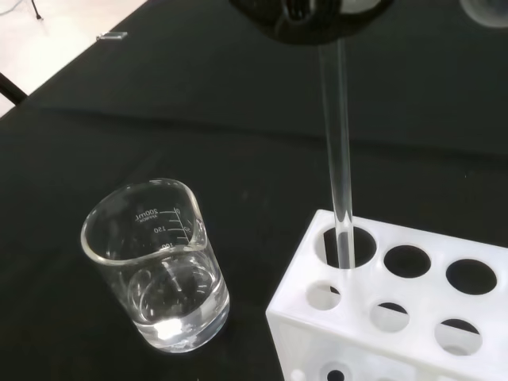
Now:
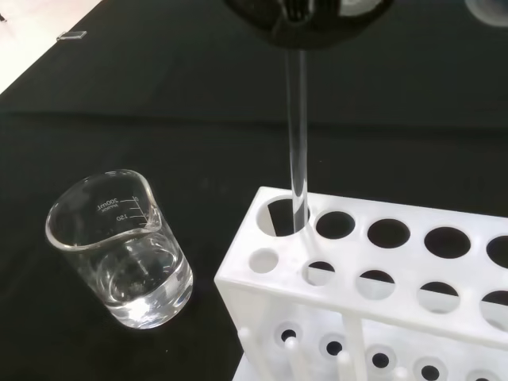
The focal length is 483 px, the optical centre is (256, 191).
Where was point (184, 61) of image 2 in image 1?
[226, 68]
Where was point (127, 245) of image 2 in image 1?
[163, 261]
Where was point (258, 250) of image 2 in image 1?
[315, 282]
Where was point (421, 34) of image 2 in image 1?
[482, 55]
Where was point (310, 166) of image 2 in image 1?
[360, 187]
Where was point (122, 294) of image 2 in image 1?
[152, 312]
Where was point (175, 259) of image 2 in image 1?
[213, 280]
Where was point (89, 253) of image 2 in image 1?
[124, 268]
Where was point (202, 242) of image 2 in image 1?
[240, 261]
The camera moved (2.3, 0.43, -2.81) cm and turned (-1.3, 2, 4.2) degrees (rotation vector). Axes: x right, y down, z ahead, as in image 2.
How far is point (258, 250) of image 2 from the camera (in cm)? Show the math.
Match in image 1: (315, 282)
Lens distortion: small
With the camera's turn undone = (315, 282) rotated by (1.3, -2, -4.2) degrees = (304, 266)
Parallax in x = 304 − 258 = 46 px
Pixels from centre = 304 − 256 = 48 px
Depth = (focal length × move right − pixels from centre × move ahead) ÷ parallax = (483 × 2.3 − 48 × (-2.81)) ÷ 46 = (1110.9 − (-134.88)) ÷ 46 = 1245.78 ÷ 46 = 27.1 cm
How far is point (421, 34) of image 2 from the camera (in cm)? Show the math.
Match in image 1: (482, 55)
Lens distortion: small
With the camera's turn undone = (482, 55) rotated by (1.3, -2, -4.2) degrees = (452, 30)
Parallax in x = 452 − 421 = 31 px
Pixels from centre = 452 − 256 = 196 px
Depth = (focal length × move right − pixels from centre × move ahead) ÷ parallax = (483 × 2.3 − 196 × (-2.81)) ÷ 31 = (1110.9 − (-550.76)) ÷ 31 = 1661.66 ÷ 31 = 53.6 cm
